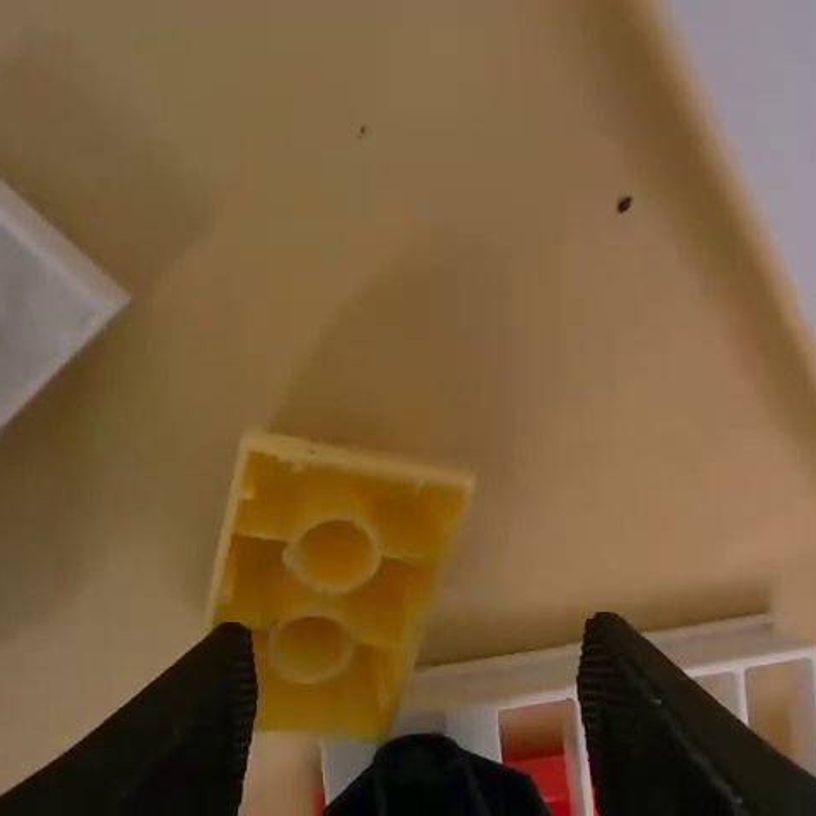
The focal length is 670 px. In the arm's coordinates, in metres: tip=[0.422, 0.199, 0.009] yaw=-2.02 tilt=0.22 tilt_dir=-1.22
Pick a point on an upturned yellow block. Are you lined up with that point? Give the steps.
Upturned yellow block: at (347, 606)
Where the gripper would land: (416, 636)
Gap right in the picture ≈ -0.010 m
Gap up in the picture ≈ 0.005 m
Picture right, in the arm's axes = (cos(yaw), sin(yaw)) = (cos(-2.02), sin(-2.02)) = (-0.434, -0.901)
Picture up, in the arm's axes = (-sin(yaw), cos(yaw)) = (0.901, -0.434)
Move = gap right * picture right + gap up * picture up = -0.010 * (-0.434, -0.901) + 0.005 * (0.901, -0.434) = (0.009, 0.007) m
Goal = tip + move = (0.422, 0.199) + (0.009, 0.007) = (0.431, 0.206) m
Distance to move = sqrt(0.009^2 + 0.007^2) = 0.011 m
Lined up (within 0.02 m)? 0.011 < 0.02, so yes
